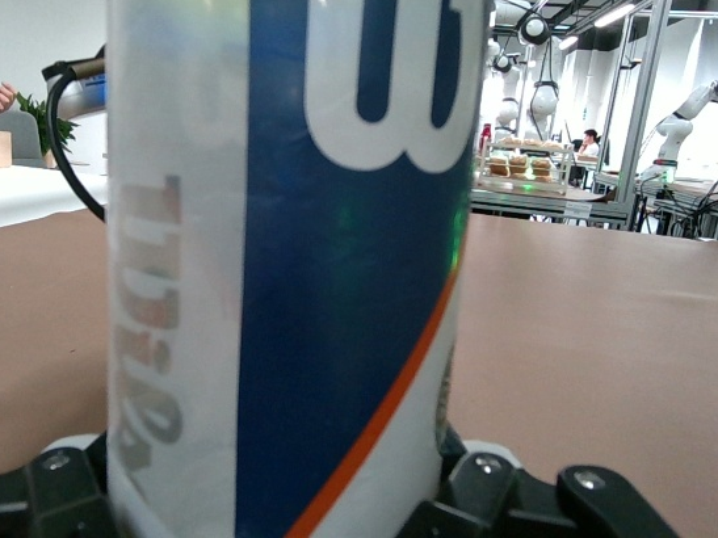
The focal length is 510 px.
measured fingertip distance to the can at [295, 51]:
129 millimeters
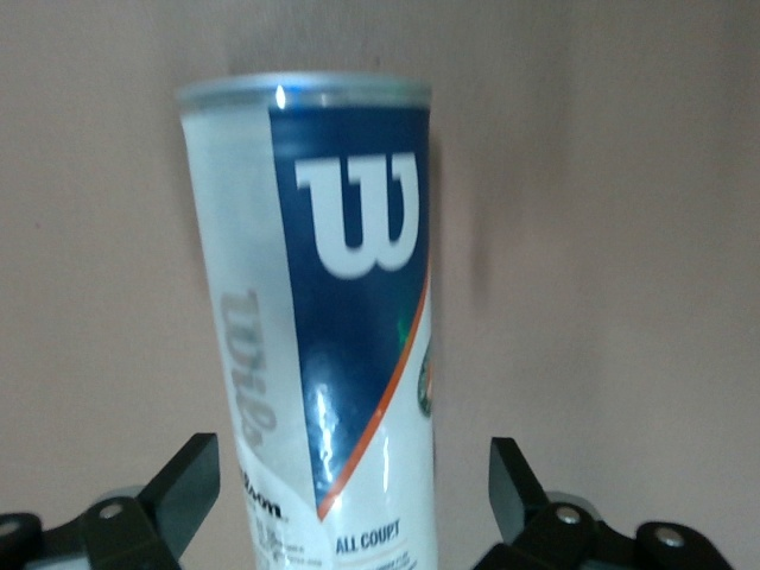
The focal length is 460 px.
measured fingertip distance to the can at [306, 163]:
106 millimeters
